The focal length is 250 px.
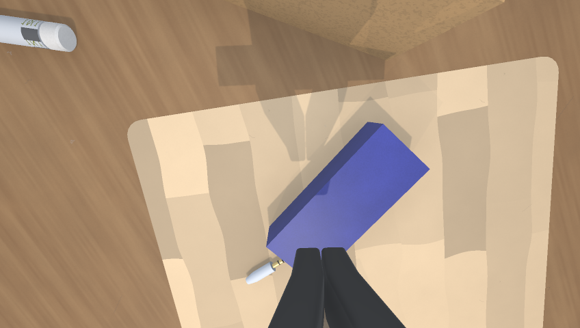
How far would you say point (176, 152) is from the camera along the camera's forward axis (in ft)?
0.579

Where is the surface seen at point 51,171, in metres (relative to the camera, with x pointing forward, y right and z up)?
(0.179, -0.168, -0.006)

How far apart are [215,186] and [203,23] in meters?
0.107

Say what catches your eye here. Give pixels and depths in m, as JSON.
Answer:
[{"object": "plug", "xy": [263, 271], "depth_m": 0.188}, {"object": "block", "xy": [347, 194], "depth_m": 0.154}]

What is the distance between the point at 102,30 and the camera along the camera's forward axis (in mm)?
160

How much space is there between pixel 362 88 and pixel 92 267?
24.0 cm

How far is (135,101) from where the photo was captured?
169 mm

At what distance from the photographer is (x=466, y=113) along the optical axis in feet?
0.568

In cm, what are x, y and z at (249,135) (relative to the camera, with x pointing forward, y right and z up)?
(17.5, -2.8, 2.0)

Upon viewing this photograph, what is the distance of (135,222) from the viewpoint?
0.187m

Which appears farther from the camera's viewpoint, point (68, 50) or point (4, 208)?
point (4, 208)

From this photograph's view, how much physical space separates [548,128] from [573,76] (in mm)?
36

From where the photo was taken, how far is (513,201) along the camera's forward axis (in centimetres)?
18.7

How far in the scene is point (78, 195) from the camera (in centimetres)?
18.2

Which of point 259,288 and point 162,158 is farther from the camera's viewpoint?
point 259,288

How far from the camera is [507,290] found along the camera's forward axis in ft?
0.663

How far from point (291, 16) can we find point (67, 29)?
5.33 inches

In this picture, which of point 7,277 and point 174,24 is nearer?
point 174,24
